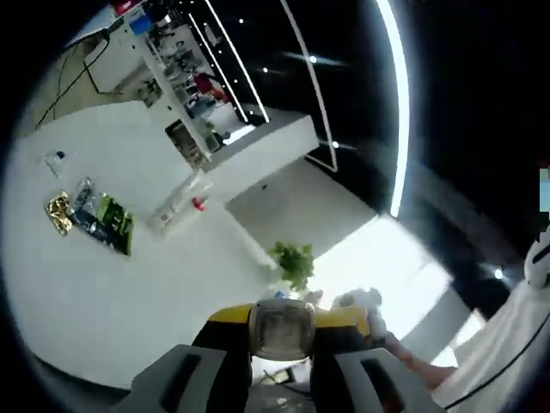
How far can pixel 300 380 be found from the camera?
922 mm

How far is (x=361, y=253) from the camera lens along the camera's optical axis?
2.523m

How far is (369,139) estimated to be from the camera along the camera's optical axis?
7.560 feet

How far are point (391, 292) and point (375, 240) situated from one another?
0.843 meters

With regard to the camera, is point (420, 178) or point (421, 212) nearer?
point (420, 178)

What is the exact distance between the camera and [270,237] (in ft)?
10.231

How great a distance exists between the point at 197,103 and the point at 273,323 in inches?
179.08

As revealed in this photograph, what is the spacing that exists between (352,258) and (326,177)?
177.9 centimetres

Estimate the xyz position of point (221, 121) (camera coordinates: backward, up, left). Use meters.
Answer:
(-4.802, 3.208, 1.954)

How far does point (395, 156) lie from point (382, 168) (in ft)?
1.213

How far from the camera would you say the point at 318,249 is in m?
2.763

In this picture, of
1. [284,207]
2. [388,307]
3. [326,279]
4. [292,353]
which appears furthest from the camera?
[284,207]

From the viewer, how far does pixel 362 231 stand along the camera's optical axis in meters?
2.703

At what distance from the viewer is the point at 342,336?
0.233ft

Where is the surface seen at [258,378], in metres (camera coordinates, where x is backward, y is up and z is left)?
(-0.328, -0.379, 0.063)

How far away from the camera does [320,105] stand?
2.428 metres

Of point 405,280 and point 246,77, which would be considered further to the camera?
point 246,77

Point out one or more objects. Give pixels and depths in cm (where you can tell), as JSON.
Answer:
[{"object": "potted green plant", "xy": [292, 261], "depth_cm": 124.3}, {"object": "white table", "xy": [120, 292]}]
